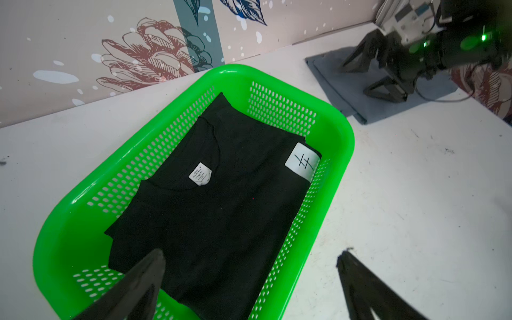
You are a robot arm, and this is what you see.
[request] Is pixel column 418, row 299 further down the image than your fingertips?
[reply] yes
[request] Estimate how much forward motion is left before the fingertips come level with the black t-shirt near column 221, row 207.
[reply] 14.7 centimeters
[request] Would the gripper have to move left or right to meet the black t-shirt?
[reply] left
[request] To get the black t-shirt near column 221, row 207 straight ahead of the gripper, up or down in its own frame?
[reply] down
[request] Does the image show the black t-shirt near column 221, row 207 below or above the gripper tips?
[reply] above
